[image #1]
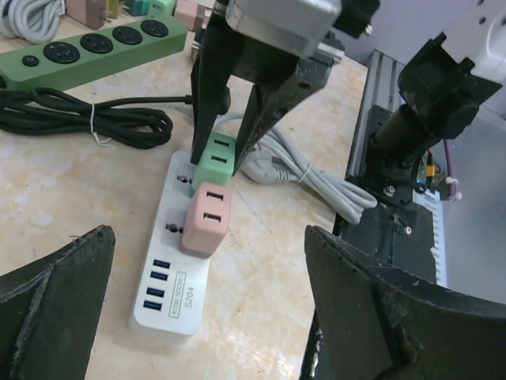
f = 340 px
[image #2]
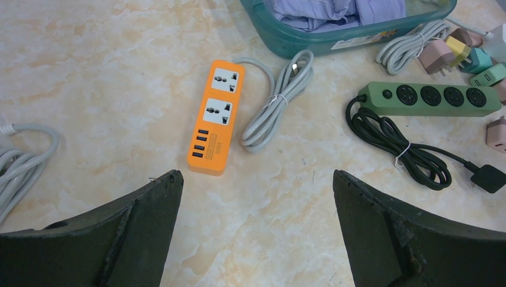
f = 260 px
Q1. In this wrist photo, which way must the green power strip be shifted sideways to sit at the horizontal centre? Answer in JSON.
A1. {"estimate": "left"}

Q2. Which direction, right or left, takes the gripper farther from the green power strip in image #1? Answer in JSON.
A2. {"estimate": "right"}

